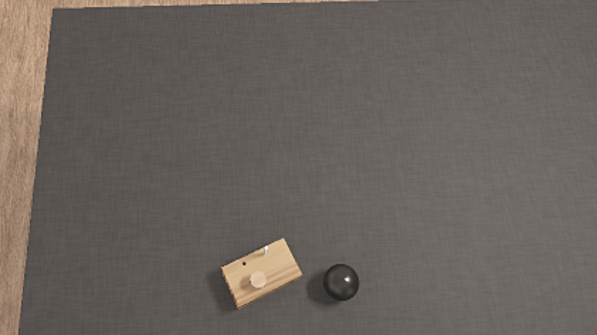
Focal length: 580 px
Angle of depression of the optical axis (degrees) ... 69 deg
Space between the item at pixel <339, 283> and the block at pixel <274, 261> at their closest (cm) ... 2.6cm
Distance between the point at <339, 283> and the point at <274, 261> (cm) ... 8.0cm
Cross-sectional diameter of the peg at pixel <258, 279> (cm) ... 1.8cm
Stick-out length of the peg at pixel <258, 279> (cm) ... 1.6cm
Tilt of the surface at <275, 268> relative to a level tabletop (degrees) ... 0 deg
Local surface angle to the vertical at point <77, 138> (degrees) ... 90 deg
